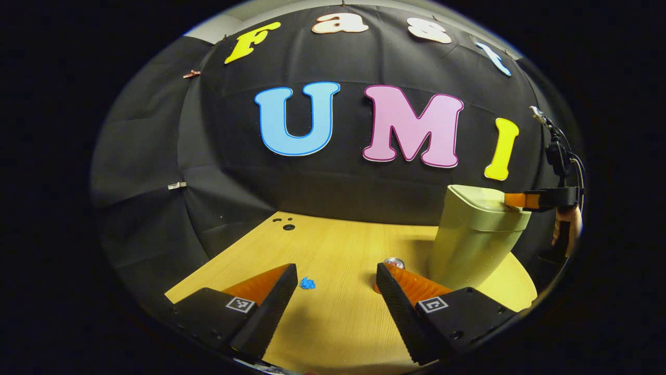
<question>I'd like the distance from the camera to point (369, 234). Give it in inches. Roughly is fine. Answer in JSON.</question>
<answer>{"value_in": 25}</answer>
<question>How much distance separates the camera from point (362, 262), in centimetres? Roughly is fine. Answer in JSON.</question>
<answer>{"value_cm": 48}</answer>
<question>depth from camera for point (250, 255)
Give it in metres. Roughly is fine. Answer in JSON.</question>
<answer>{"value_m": 0.48}</answer>
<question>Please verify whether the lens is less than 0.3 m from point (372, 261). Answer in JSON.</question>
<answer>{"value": false}</answer>
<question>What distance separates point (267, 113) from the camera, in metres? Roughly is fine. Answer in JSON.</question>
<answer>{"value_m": 0.55}</answer>
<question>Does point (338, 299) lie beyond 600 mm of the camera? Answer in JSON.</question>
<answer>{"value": false}</answer>
